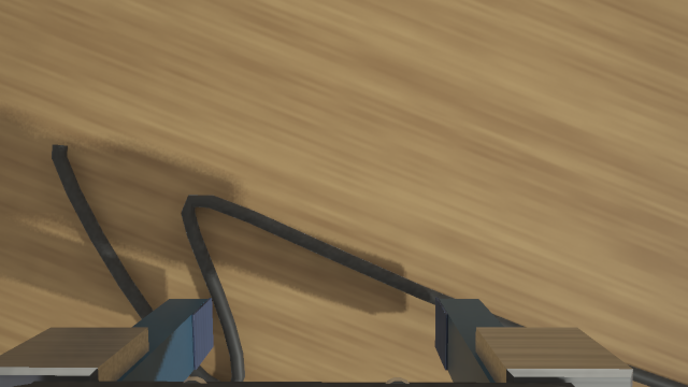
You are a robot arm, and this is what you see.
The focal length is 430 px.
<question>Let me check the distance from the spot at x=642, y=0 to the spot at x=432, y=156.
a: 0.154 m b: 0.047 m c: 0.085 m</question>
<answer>c</answer>
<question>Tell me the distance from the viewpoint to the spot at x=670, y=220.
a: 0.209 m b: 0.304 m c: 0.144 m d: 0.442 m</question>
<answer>c</answer>
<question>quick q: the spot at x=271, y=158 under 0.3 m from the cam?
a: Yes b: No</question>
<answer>a</answer>
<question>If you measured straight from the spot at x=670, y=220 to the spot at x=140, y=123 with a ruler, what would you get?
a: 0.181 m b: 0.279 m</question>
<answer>a</answer>
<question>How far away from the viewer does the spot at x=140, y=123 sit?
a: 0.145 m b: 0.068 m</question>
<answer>a</answer>
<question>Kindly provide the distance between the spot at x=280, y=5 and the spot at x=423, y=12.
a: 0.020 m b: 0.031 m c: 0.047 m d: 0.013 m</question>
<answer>c</answer>
